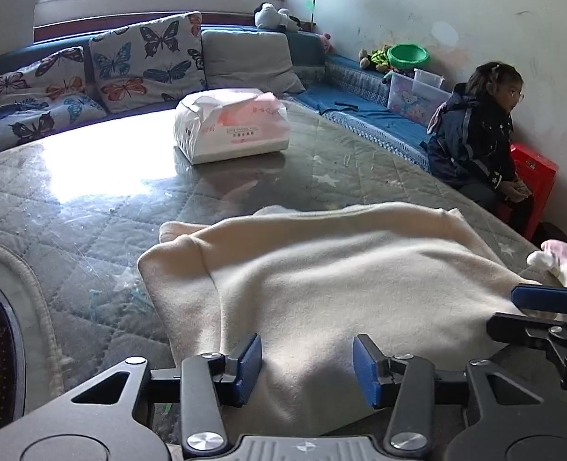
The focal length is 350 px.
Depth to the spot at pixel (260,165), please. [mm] 383mm.
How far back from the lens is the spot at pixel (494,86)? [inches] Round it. 43in.
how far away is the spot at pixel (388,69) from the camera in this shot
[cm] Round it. 198cm.
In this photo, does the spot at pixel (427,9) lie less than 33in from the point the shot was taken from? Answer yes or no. No.
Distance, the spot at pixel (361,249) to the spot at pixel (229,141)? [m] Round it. 0.20m.
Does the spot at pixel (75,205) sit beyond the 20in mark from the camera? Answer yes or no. No.
